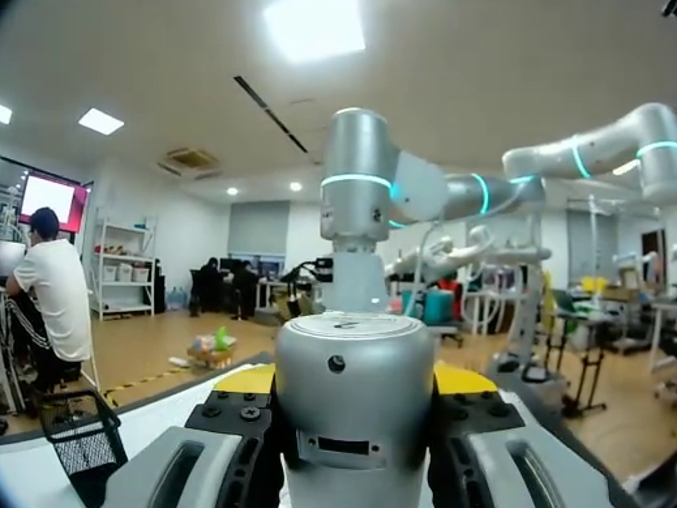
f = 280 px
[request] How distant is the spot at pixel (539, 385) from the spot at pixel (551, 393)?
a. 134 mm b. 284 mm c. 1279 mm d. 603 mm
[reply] a.
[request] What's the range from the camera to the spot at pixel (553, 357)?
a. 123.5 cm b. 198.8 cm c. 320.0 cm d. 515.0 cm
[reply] b.
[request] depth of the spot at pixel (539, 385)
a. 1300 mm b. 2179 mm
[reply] a.
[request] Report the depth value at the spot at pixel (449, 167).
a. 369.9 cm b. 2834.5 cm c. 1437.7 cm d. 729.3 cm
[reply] a.
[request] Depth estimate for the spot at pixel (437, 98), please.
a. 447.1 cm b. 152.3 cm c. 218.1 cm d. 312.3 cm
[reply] c.
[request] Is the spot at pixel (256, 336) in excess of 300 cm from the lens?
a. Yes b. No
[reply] a.
